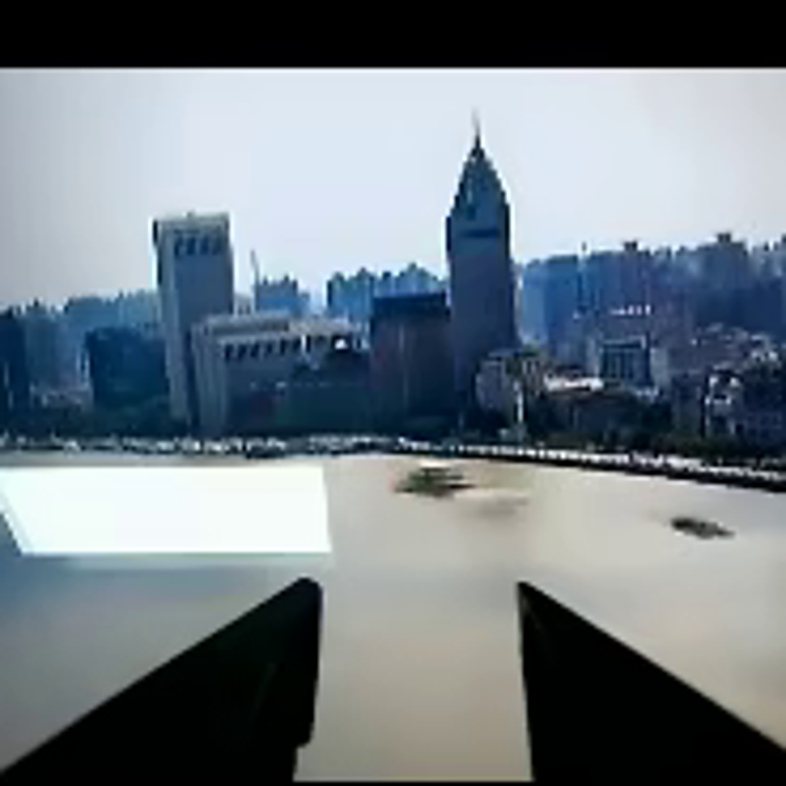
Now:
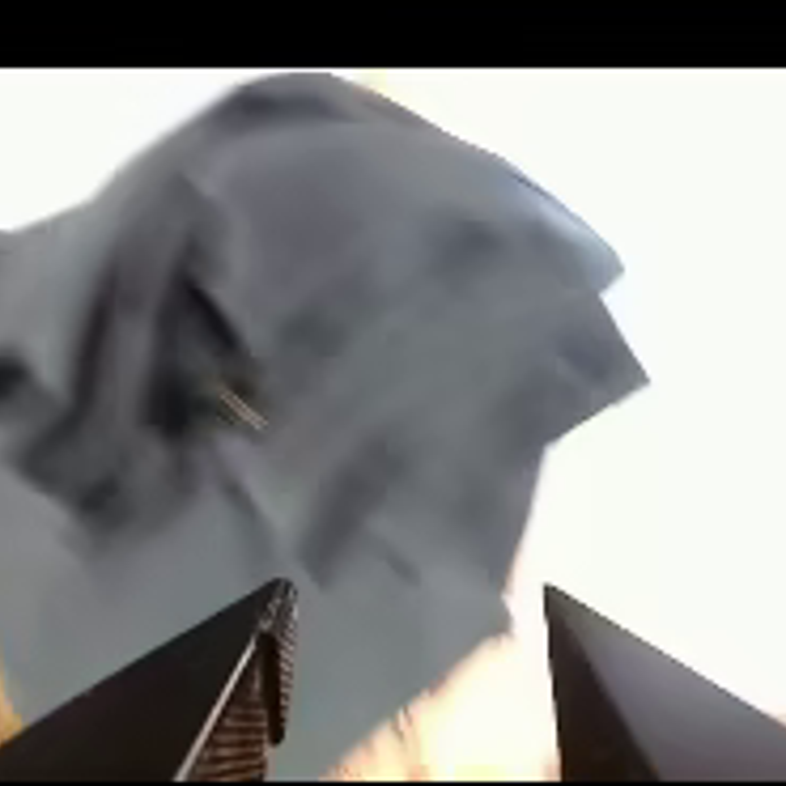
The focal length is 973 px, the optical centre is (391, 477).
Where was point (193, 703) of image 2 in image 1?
on the gripper
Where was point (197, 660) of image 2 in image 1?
on the gripper
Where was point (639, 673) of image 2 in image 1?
on the gripper
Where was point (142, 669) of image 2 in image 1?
on the gripper
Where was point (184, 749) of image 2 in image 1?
on the gripper
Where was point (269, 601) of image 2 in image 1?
on the gripper
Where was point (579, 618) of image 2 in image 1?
on the gripper
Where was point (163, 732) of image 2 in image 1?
on the gripper
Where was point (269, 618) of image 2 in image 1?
on the gripper
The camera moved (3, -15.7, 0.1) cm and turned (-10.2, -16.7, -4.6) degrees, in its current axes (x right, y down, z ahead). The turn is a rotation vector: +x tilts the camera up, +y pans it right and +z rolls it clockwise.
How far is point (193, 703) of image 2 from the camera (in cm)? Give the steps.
Same point in image 1: it moves with the camera, so can't triangulate
Depth by eye ≈ 11.6 cm
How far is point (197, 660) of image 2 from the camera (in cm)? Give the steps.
Same point in image 1: it moves with the camera, so can't triangulate
Depth by eye ≈ 12.7 cm
